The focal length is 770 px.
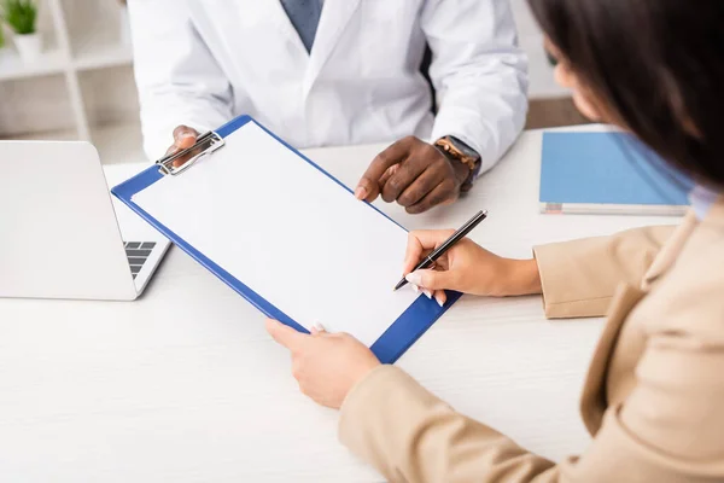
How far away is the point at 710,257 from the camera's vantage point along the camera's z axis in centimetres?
52

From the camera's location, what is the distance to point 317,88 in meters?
1.37

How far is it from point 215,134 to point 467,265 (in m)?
0.38

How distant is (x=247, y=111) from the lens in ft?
4.74

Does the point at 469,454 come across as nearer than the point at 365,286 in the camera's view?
Yes

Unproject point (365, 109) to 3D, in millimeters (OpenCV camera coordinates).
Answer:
(6, -247, 1432)

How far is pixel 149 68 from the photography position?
136cm

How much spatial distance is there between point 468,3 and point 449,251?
1.87 feet

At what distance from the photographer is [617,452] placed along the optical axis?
0.56m

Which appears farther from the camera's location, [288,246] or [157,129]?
[157,129]

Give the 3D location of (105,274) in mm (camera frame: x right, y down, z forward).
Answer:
(-314, 41, 940)

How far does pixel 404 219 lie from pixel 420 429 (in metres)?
0.44

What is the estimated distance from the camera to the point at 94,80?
2584mm

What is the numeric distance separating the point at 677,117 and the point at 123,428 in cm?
60

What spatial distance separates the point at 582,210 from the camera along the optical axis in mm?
1045

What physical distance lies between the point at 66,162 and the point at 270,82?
1.82 ft

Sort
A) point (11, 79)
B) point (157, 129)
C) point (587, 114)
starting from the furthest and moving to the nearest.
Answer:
point (11, 79)
point (157, 129)
point (587, 114)

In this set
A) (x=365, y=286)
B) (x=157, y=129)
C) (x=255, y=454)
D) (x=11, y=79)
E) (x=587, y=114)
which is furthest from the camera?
(x=11, y=79)

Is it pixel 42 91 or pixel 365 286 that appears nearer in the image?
pixel 365 286

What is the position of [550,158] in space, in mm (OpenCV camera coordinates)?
(285, -125, 1156)

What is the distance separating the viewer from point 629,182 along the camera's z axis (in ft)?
3.53

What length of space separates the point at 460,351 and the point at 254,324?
0.25 metres

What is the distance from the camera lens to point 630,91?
1.61 feet
